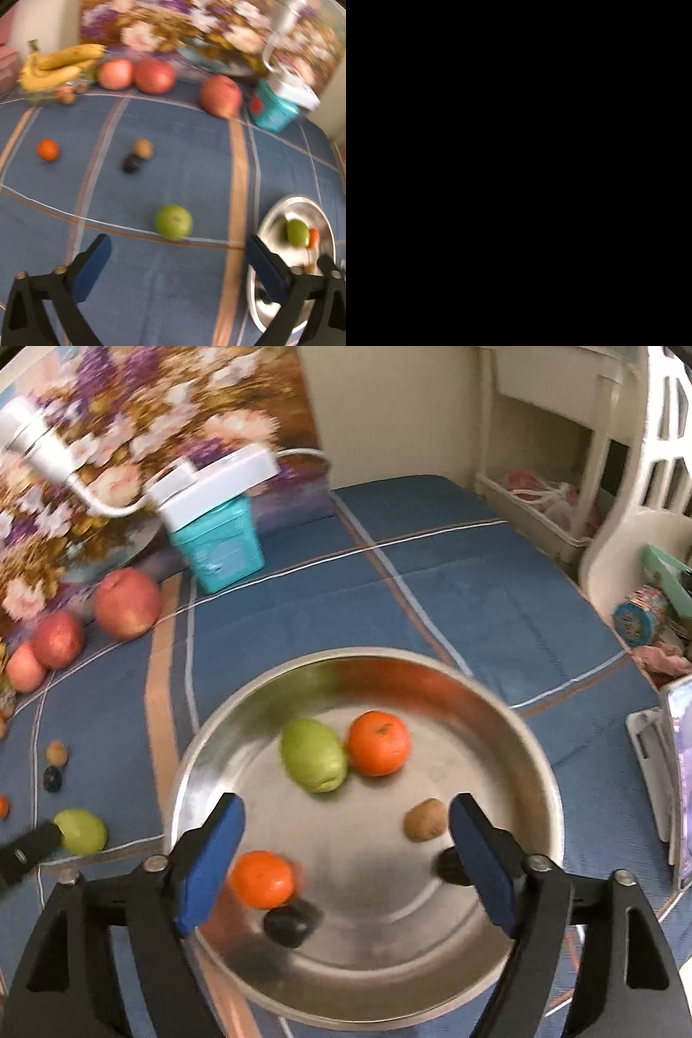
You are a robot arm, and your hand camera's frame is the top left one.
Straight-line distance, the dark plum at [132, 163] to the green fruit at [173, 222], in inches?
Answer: About 3.8in.
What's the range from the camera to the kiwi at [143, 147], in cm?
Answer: About 21.3cm.
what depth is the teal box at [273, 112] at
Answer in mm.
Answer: About 256mm.
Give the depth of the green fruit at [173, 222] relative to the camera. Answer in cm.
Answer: About 15.2cm.
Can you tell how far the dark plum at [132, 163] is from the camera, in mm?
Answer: About 205mm.
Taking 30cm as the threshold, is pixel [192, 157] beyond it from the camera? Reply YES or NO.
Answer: NO.
